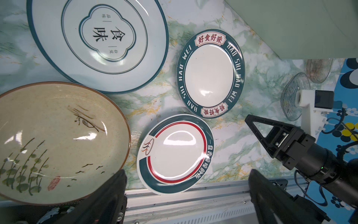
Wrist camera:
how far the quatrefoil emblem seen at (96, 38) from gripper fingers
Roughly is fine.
0.23m
